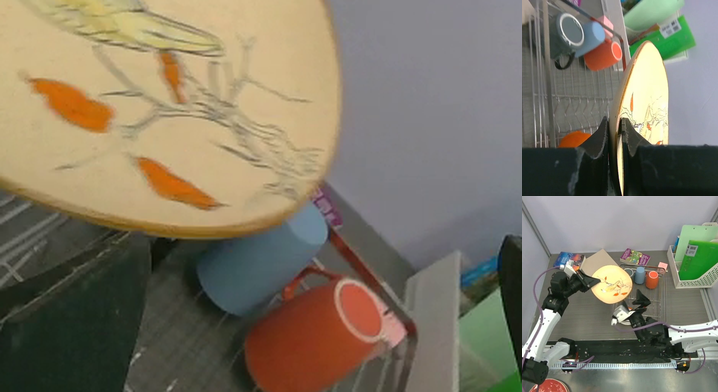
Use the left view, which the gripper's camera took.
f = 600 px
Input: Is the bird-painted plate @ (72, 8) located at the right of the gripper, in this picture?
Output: no
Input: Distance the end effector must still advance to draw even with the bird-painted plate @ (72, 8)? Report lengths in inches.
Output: 3.6
